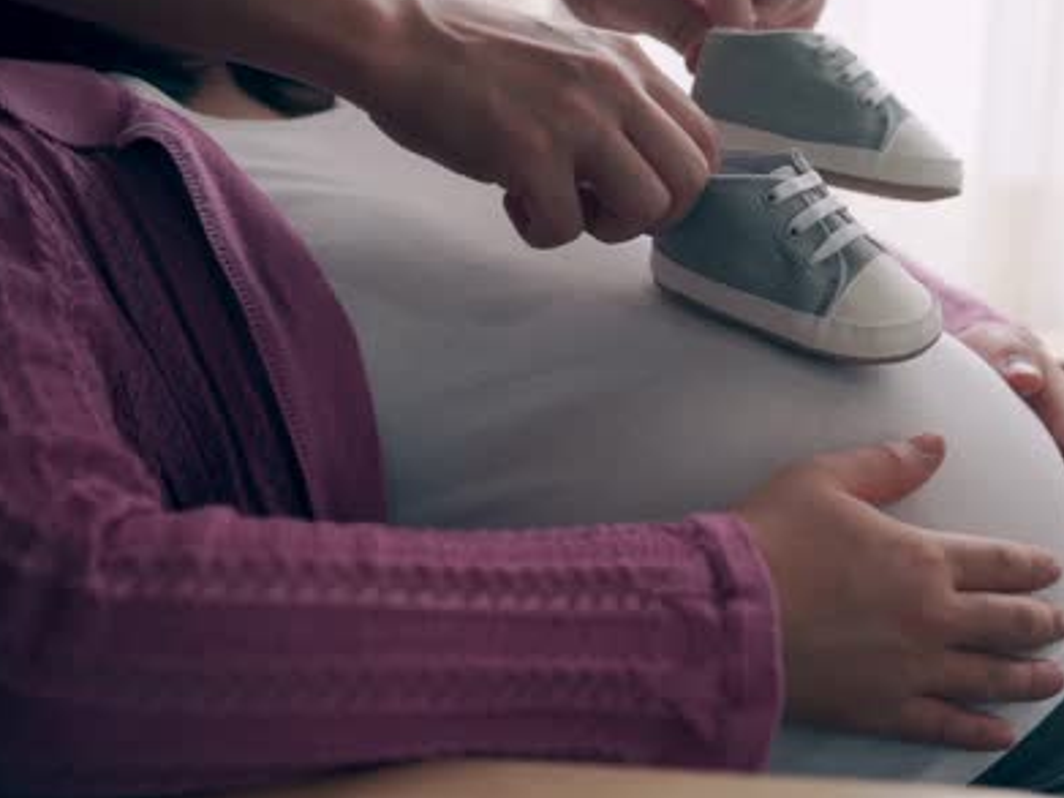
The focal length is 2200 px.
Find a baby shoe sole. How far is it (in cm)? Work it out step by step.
Location: (798, 322)
Endpoints: (654, 279), (921, 352)
Span in pixels = sqrt((921 - 654)**2 + (352 - 279)**2) = 277 px
Actual span ~ 10.3 cm
Depth = focal length * actual span / span in pixels = 2200 * 10.3 / 277 = 81.8 cm
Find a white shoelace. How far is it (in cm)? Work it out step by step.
Location: (815, 211)
Endpoints: (776, 170), (844, 246)
Span in pixels = sqrt((844 - 776)**2 + (246 - 170)**2) = 102 px
Actual span ~ 3.9 cm
Depth = focal length * actual span / span in pixels = 2200 * 3.9 / 102 = 84.1 cm
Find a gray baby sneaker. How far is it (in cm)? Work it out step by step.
Location: (793, 265)
Endpoints: (692, 211), (934, 339)
Span in pixels = sqrt((934 - 692)**2 + (339 - 211)**2) = 274 px
Actual span ~ 10.3 cm
Depth = focal length * actual span / span in pixels = 2200 * 10.3 / 274 = 82.7 cm
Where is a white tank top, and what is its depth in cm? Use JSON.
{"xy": [629, 393], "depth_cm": 81.6}
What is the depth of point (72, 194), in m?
0.775
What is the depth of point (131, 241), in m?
0.779
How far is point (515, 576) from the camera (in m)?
0.692
